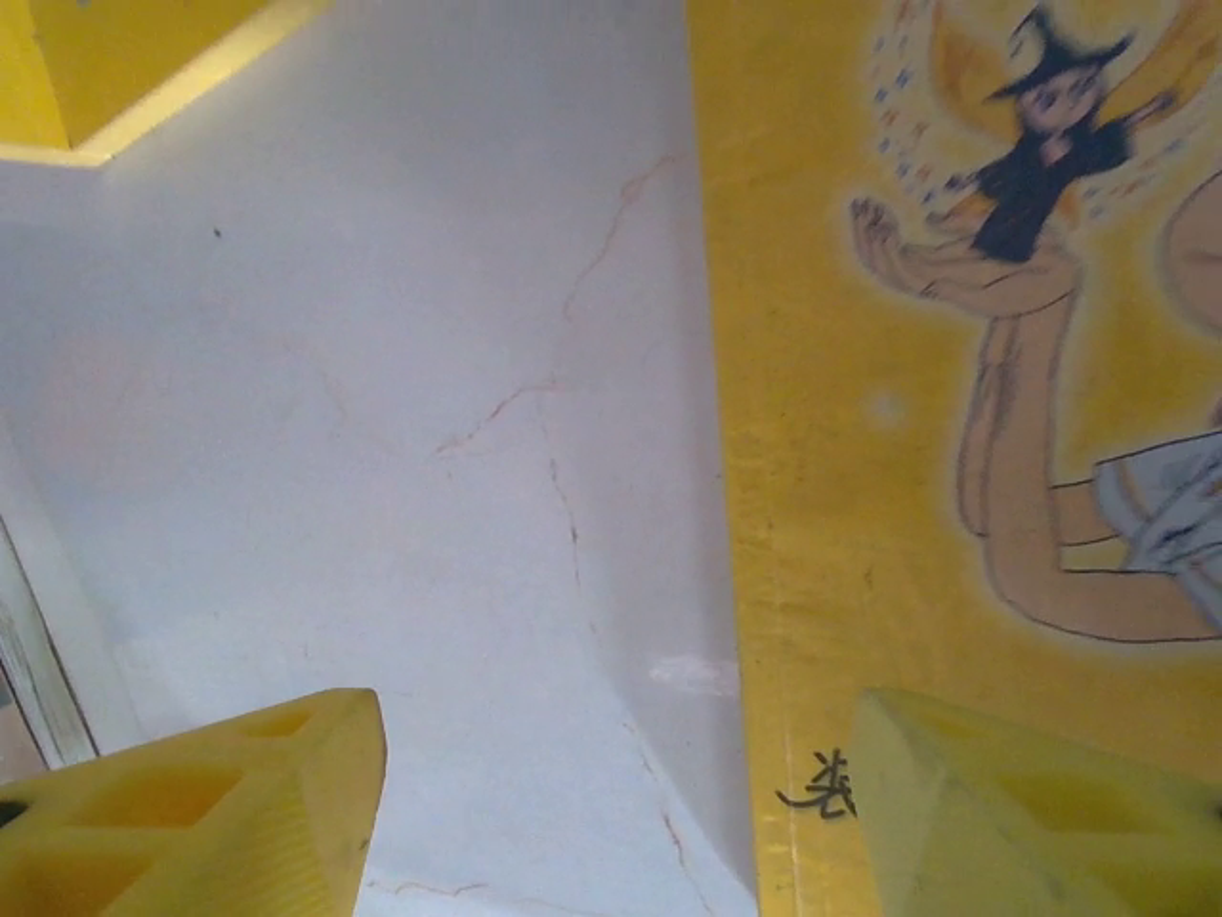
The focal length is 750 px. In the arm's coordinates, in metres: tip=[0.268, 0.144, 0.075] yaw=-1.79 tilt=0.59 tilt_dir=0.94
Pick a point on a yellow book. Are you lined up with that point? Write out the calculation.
Yellow book: at (917, 478)
Where the gripper would land: (765, 588)
Error right in the image ~ 0.024 m
Error up in the image ~ 0.024 m
Image right, in the arm's axes = (cos(yaw), sin(yaw)) = (cos(-1.79), sin(-1.79)) = (-0.217, -0.976)
Image up, in the arm's axes = (-sin(yaw), cos(yaw)) = (0.976, -0.217)
Move = error right * image right + error up * image up = 0.024 * (-0.217, -0.976) + 0.024 * (0.976, -0.217) = (0.018, -0.029) m
New position = tip + move = (0.268, 0.144) + (0.018, -0.029) = (0.286, 0.115) m
Distance to move = sqrt(0.018**2 + (-0.029)**2) = 0.034 m
Lined up (within 0.02 m)? 0.034 >= 0.02, so no
